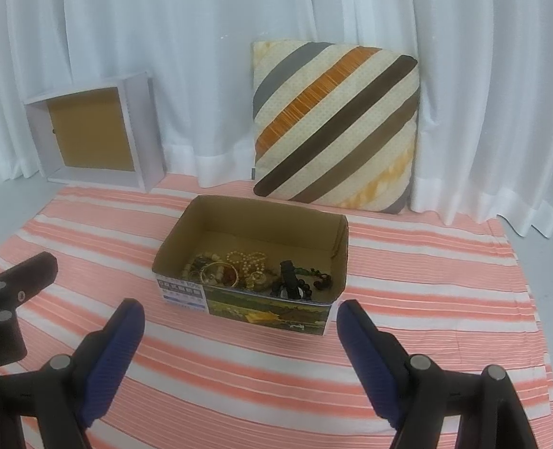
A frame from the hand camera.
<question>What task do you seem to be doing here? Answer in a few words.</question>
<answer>Sorting or picking up jewelry</answer>
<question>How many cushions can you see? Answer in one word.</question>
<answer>One</answer>
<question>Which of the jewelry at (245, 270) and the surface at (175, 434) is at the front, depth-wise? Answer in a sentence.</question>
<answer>When the jewelry at (245, 270) and the surface at (175, 434) are compared by distance to the camera, the closer is the surface at (175, 434).</answer>
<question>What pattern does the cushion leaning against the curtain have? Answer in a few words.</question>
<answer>Diagonal multicolored stripes</answer>
